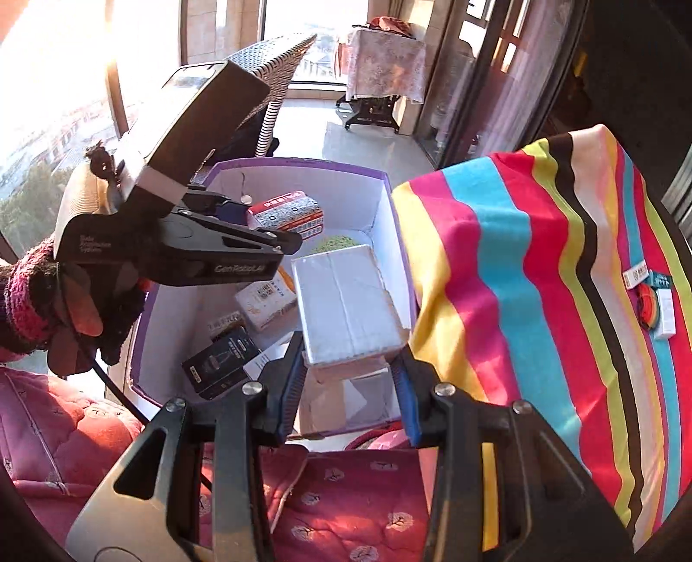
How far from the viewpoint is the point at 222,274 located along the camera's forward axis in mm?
122

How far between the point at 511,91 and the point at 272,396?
1349 millimetres

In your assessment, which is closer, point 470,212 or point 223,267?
point 223,267

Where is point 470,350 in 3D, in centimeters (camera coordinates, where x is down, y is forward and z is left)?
(5.2, 18.0, -8.9)

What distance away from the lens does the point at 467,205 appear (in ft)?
0.747

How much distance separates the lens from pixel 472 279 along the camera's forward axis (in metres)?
0.209

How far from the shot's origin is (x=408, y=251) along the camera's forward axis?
24.2 cm

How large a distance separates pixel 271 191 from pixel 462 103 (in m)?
1.210

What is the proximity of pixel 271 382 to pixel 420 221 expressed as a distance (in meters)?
0.199

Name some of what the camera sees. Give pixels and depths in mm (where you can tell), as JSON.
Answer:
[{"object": "red quilted cover", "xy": [346, 497]}, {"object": "black carton", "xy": [220, 363]}, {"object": "white wrapped pack", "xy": [346, 307], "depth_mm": 111}]

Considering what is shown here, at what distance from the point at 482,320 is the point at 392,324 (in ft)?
0.384

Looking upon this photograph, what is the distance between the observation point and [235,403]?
0.070 m

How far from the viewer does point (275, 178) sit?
34.3 cm

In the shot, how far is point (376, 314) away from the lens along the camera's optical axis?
0.109m

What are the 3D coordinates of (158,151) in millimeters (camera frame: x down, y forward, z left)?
(-47, 70, 70)

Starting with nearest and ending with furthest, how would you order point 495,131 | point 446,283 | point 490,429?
1. point 490,429
2. point 446,283
3. point 495,131

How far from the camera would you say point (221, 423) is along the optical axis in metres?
0.061

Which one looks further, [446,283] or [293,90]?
[293,90]
